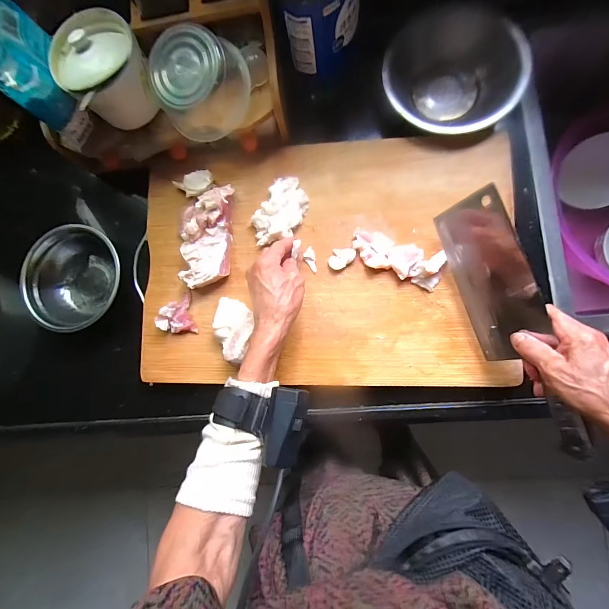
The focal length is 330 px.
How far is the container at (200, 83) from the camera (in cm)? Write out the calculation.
Edges: (199, 24), (199, 143)
Actual size: about 14.1 cm
Size in the image = 143 - 24 = 119 px
Distance = focal length * actual size / size in the image = 330 * 14.1 / 119 = 39.1 cm
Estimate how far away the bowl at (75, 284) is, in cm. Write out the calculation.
Edges: (69, 223), (69, 333)
Actual size: about 16.1 cm
Size in the image = 333 - 223 = 110 px
Distance = focal length * actual size / size in the image = 330 * 16.1 / 110 = 48.3 cm
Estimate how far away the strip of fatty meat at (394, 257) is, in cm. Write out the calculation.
Edges: (352, 240), (440, 274)
Actual size: about 12.2 cm
Size in the image = sqrt((440 - 352)^2 + (274 - 240)^2) = 94 px
Distance = focal length * actual size / size in the image = 330 * 12.2 / 94 = 42.8 cm
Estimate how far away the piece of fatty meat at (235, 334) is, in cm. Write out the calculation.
Edges: (242, 302), (224, 359)
Actual size: about 7.9 cm
Size in the image = sqrt((242 - 224)^2 + (359 - 302)^2) = 60 px
Distance = focal length * actual size / size in the image = 330 * 7.9 / 60 = 43.5 cm
